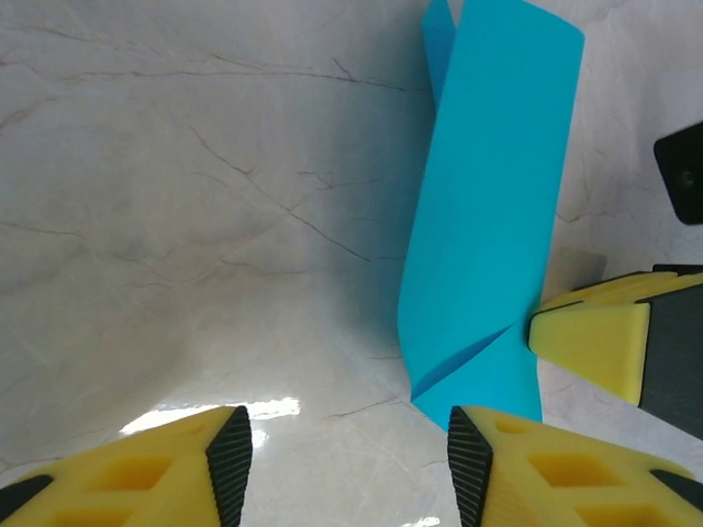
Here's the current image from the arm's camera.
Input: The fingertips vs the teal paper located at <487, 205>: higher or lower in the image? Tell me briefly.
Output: In the image, the fingertips appear lower than the teal paper located at <487, 205>.
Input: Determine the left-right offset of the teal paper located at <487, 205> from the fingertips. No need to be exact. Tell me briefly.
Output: It's 4 centimeters to the right.
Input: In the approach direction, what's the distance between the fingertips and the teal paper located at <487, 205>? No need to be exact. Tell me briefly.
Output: 6 centimeters along the approach axis.
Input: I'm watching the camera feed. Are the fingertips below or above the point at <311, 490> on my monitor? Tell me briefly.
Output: The fingertips appear above the point at <311, 490> in the picture.
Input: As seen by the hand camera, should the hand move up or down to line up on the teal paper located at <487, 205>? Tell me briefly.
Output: In the picture, up.
